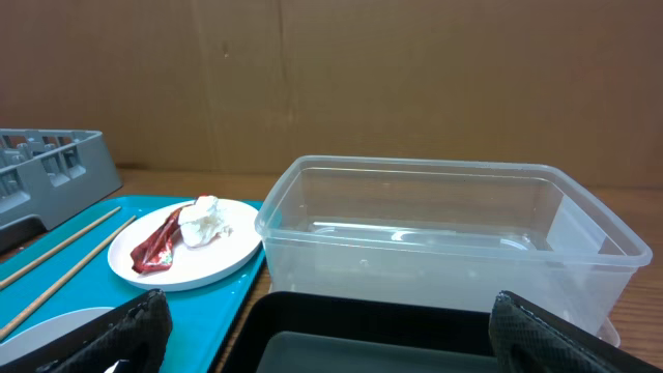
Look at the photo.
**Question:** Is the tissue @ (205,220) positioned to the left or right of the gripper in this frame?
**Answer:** left

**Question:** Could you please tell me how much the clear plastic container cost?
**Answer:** Sorry, the photo can't tell me that.

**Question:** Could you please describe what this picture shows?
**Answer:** A gripper's two dark fingers reach over a tabletop holding a clear plastic container, a dark bin, and a blue tray with chopsticks-like sticks and a white plate carrying a red wrapper and a crumpled white item.

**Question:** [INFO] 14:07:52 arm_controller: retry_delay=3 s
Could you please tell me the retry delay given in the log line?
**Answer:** The retry delay is 3 s.

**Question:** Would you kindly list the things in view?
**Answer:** I can see a clear container, a dark bin, a blue tray, two thin sticks, white plates, a red wrapper, a crumpled white item, a grey rack and dark gripper fingers.

